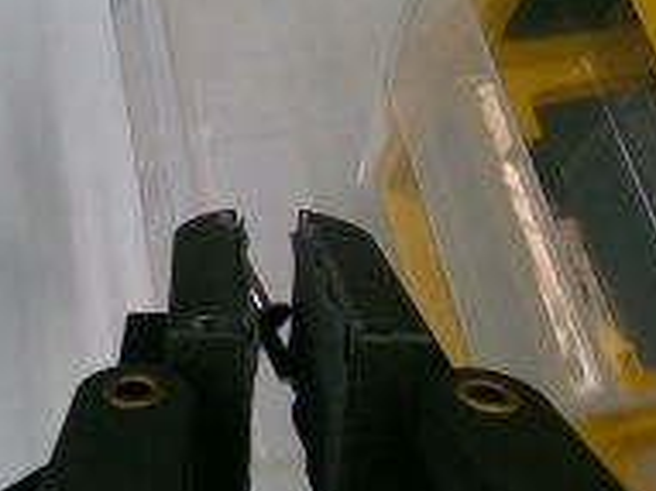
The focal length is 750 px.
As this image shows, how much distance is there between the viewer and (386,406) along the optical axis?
7.8 centimetres

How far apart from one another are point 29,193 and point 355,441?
0.315m

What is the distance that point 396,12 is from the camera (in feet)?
0.743

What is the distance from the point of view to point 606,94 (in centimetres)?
26.8

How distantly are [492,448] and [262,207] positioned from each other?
306mm

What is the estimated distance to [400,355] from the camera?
0.250 feet

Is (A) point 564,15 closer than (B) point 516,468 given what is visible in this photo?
No

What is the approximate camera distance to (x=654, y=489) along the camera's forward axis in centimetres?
20.5

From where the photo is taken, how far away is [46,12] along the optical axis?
0.390 m

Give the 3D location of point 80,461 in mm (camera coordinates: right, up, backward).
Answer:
(-20, -17, -58)

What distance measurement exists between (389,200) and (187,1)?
177mm

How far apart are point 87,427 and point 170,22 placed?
12.3 centimetres

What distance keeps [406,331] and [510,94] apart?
199mm

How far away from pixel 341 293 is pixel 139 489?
3.5 centimetres

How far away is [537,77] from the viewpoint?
261 mm

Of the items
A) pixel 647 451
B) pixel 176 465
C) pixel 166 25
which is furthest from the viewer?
pixel 647 451

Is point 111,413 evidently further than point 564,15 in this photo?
No

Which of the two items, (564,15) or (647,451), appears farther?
(564,15)

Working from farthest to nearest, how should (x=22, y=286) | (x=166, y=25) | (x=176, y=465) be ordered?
(x=22, y=286)
(x=166, y=25)
(x=176, y=465)

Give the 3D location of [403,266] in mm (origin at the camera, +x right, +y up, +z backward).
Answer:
(31, -9, -338)

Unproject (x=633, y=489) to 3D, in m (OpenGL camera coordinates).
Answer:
(0.078, -0.063, -0.213)

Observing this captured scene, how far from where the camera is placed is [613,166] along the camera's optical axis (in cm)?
26.3

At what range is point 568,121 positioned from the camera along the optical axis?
26.6 cm
